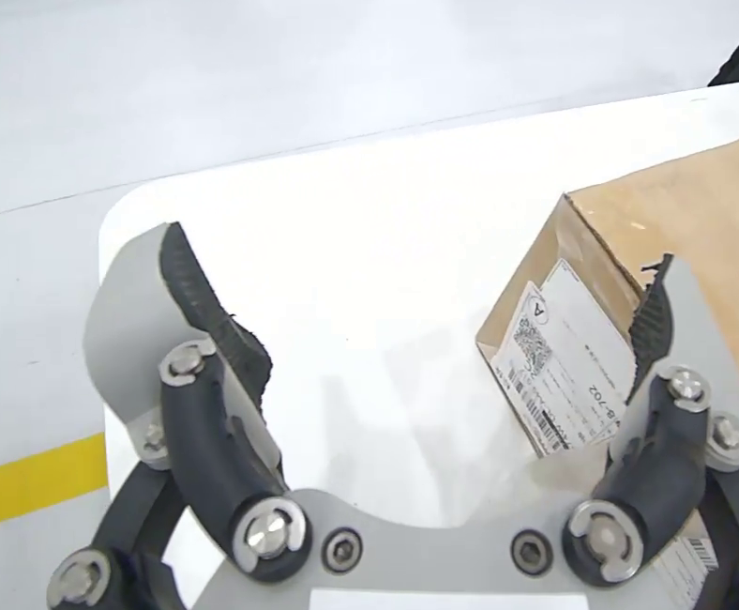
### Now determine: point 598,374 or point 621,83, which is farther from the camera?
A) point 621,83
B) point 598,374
A

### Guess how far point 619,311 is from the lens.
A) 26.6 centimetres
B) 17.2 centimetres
B

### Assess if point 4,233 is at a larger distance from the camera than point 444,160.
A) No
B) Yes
B

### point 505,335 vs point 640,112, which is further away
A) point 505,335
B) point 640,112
B

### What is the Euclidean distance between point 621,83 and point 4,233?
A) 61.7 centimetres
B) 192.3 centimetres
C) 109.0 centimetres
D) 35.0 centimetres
B

